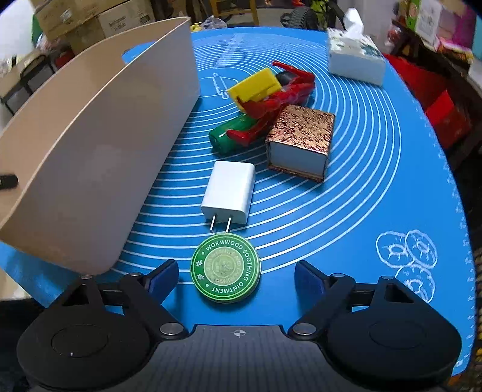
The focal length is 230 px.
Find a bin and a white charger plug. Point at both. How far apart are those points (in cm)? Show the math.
Bin: pixel (99, 144), depth ≈ 11.9 cm
White charger plug: pixel (230, 190), depth ≈ 17.2 cm
Gap in the image plane ≈ 8.6 cm
Depth gap = 17.2 − 11.9 = 5.3 cm
Straight-line distance = √(gap in the image plane² + depth gap²) = √(8.6² + 5.3²) = 10.1 cm
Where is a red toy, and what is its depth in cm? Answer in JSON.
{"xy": [277, 99], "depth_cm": 17.8}
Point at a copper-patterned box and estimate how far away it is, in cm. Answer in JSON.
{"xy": [301, 141], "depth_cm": 16.9}
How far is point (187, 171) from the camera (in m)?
0.21
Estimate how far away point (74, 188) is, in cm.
10.7
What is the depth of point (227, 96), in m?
0.27
